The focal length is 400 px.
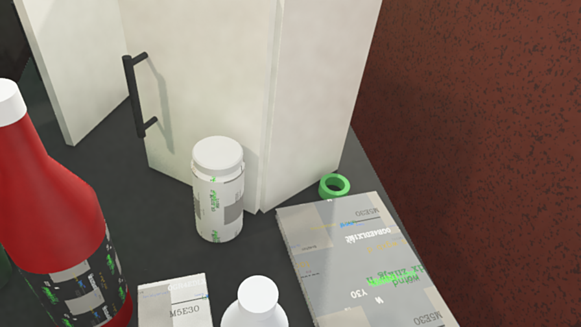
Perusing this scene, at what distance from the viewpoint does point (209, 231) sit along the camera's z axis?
20.45 inches

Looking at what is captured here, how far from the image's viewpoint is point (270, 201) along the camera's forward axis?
22.82 inches

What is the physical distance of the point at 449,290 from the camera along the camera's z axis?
98.3cm

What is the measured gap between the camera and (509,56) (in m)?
0.743

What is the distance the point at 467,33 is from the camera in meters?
0.851

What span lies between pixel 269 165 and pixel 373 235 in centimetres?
17.9

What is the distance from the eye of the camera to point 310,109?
511 mm

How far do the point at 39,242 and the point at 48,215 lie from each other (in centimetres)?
2.3

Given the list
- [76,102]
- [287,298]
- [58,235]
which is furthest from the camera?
[76,102]

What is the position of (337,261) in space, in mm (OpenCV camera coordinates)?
(62, 129, 521)

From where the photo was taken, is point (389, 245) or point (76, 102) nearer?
point (389, 245)

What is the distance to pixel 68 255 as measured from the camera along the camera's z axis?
0.319m

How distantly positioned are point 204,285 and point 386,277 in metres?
0.241

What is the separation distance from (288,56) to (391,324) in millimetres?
330

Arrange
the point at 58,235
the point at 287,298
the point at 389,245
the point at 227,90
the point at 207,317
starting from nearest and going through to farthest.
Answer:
the point at 58,235 → the point at 207,317 → the point at 227,90 → the point at 287,298 → the point at 389,245

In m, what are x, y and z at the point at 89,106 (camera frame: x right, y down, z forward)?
(-0.331, -0.095, 0.653)

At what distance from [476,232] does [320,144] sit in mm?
500

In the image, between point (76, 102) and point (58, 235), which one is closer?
point (58, 235)

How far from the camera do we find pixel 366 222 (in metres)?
0.574

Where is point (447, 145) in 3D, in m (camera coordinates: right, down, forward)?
(0.376, -0.043, 0.946)

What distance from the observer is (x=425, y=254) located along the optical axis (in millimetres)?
1076

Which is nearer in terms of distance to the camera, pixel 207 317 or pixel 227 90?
pixel 207 317

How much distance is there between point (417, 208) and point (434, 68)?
379 mm
